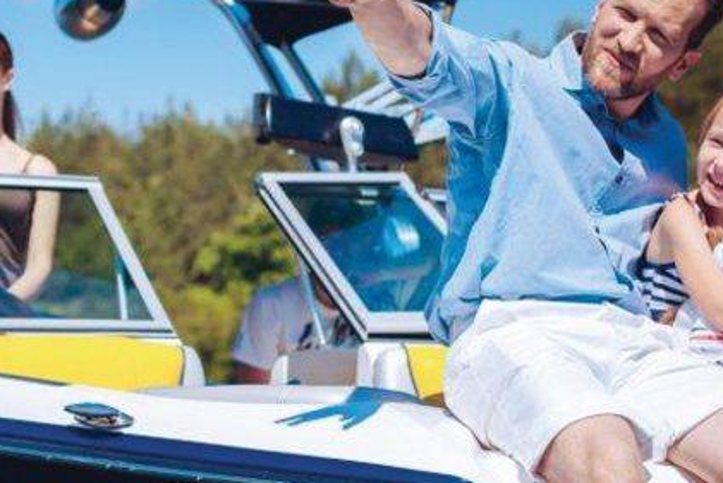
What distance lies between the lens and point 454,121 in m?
3.65

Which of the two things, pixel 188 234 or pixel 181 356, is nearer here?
pixel 181 356

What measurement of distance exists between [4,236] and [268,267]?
25.1 meters

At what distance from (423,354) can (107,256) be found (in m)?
1.32

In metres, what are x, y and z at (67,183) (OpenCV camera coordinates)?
(-0.91, -0.18, 6.16)

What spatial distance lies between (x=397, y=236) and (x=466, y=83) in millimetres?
2490

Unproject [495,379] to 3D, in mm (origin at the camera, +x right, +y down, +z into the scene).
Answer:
(244, 251, 3642)

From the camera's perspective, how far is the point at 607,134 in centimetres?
385

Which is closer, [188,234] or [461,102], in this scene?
[461,102]

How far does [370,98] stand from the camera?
6.84 metres

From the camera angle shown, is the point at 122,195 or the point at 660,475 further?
the point at 122,195

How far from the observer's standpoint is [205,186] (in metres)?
56.9

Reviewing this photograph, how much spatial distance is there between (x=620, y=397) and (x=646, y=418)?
0.19 ft

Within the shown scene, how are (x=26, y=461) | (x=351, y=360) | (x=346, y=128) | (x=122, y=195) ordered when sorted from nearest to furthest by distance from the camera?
(x=26, y=461) → (x=351, y=360) → (x=346, y=128) → (x=122, y=195)

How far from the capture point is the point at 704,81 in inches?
1793

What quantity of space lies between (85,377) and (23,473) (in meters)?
1.53

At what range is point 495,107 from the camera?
3.63 metres

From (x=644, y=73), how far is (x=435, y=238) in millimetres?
2340

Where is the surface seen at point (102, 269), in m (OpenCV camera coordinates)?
(-0.81, 0.09, 6.18)

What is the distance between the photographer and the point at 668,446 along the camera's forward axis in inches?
143

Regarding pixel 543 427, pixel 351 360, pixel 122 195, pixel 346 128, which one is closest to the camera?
pixel 543 427

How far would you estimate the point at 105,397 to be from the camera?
415 cm

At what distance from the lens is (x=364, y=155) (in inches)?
256
